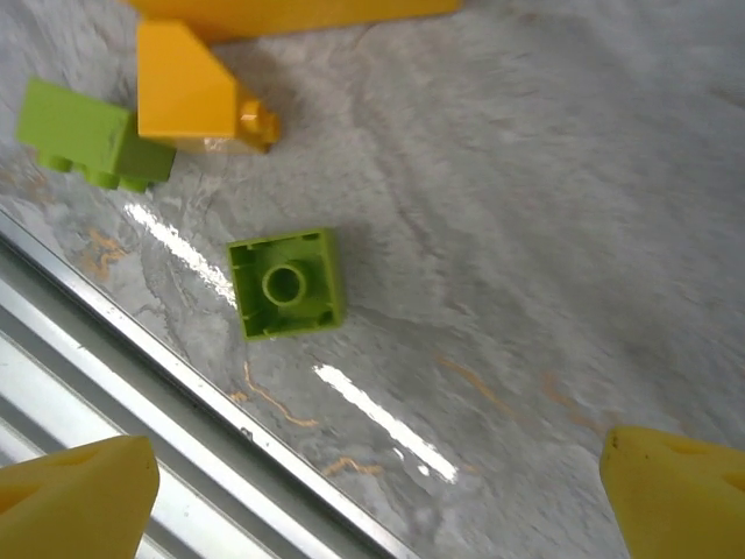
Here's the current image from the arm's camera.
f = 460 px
Operator: A card covers exactly one half of the image, left or right. Which half must it be if the green brick at x=84, y=134 is hidden?
Robot: Left
Operator: Pushing the orange stud brick at x=194, y=107 leftward: does that bring it nearer the image centre?
Robot: No
Operator: If the green brick at x=84, y=134 were pushed directly away from the centre of the photo, which way would it move in the image, right or left?
Robot: Left
